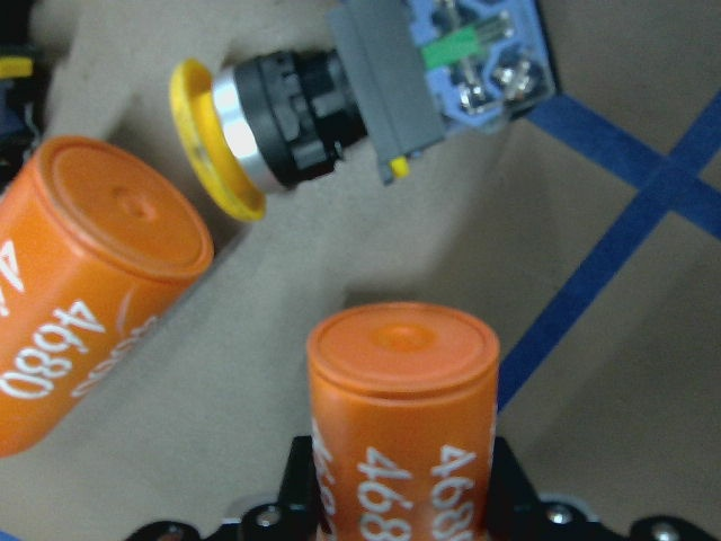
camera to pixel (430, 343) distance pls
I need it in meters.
0.127 m
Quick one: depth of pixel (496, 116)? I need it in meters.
0.109 m
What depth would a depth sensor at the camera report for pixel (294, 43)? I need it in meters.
0.133 m
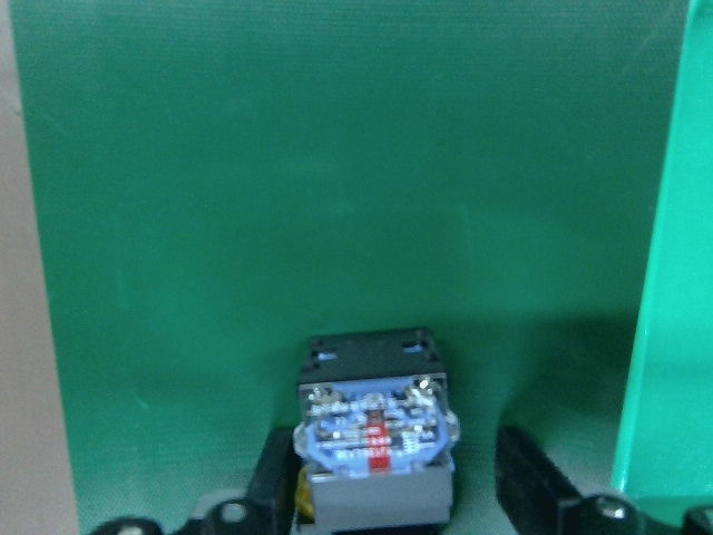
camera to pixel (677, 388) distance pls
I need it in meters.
0.211 m
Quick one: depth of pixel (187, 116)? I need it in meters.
0.132 m
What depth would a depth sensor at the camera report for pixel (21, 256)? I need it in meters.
0.197 m
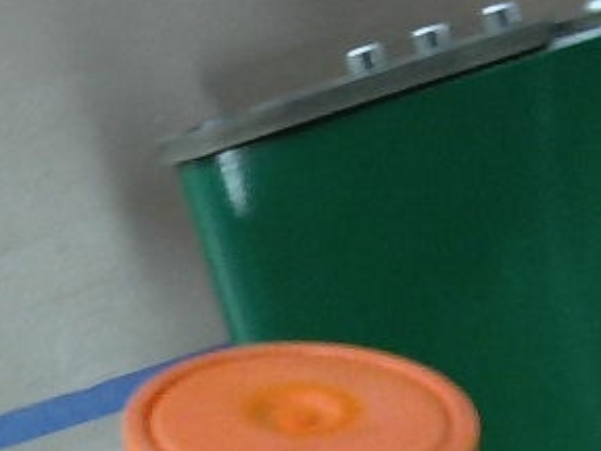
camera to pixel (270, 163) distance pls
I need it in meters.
0.197 m
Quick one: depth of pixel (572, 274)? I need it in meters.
0.207 m
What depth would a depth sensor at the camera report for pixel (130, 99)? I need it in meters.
0.263 m
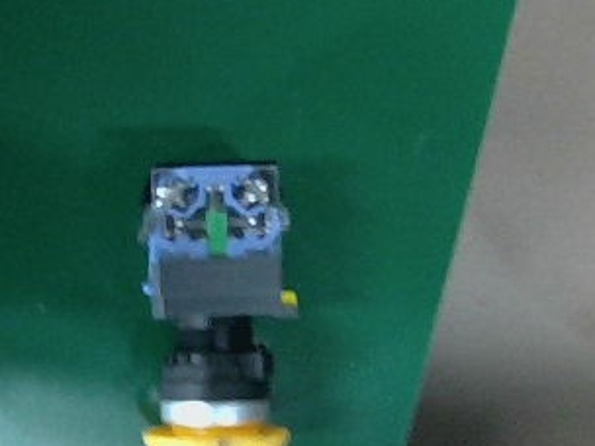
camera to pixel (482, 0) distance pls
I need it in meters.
0.275 m
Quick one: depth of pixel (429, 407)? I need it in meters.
0.344 m
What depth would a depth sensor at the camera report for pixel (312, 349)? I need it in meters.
0.261 m
